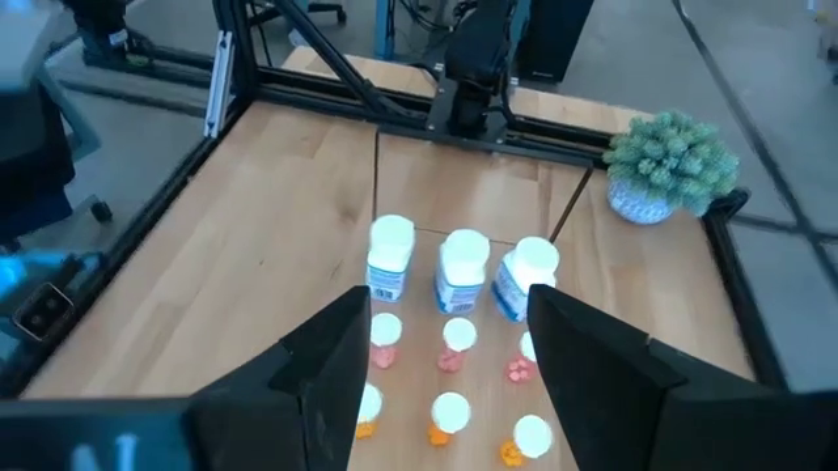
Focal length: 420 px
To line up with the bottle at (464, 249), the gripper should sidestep right.
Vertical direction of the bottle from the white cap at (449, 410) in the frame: up
